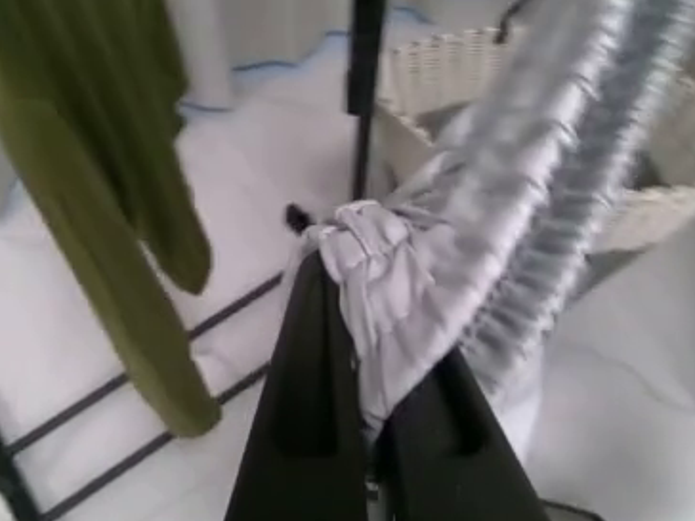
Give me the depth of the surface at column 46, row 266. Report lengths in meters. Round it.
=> 1.22 meters.
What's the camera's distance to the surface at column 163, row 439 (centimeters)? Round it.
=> 103 centimeters.
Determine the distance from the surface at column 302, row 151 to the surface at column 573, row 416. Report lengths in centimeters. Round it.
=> 78 centimeters.
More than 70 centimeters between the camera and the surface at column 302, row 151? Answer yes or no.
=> Yes.
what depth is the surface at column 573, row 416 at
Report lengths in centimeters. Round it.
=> 111 centimeters.
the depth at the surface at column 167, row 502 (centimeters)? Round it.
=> 99 centimeters.
